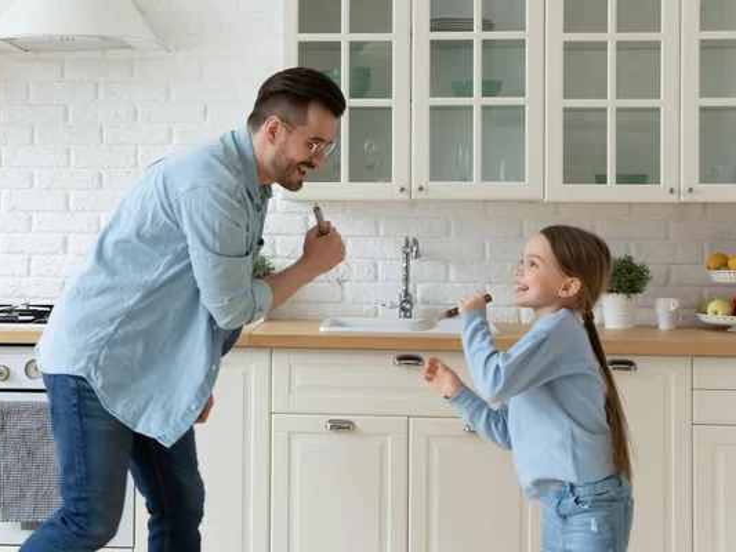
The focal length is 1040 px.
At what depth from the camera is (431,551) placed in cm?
302

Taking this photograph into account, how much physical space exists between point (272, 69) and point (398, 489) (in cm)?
153

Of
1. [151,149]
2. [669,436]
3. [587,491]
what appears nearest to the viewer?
[587,491]

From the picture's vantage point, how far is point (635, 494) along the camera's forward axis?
2951 mm

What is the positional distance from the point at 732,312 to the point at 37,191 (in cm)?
239

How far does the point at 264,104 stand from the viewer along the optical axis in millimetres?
2188

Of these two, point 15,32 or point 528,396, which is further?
point 15,32

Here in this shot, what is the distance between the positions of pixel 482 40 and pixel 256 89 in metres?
0.83

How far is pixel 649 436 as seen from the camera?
2931 millimetres

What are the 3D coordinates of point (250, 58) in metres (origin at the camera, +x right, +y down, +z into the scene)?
(-0.41, -0.76, 3.62)

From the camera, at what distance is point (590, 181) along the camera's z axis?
10.7 ft

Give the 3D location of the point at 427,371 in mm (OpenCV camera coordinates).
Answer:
(123, 199, 2155)

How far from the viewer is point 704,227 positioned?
3.53 meters

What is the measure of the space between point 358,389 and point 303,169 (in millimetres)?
957

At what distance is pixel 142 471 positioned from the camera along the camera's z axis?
2.35 metres

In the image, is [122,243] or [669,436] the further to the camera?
[669,436]

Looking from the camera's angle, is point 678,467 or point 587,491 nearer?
point 587,491

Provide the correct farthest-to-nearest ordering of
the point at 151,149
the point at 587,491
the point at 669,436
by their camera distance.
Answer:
the point at 151,149
the point at 669,436
the point at 587,491

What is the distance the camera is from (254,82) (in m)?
3.63

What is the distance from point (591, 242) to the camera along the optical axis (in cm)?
217

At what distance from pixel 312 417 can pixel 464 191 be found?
855 mm

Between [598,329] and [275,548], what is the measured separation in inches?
47.8

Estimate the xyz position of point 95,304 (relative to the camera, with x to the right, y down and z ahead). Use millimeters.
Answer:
(-558, 58, 2141)
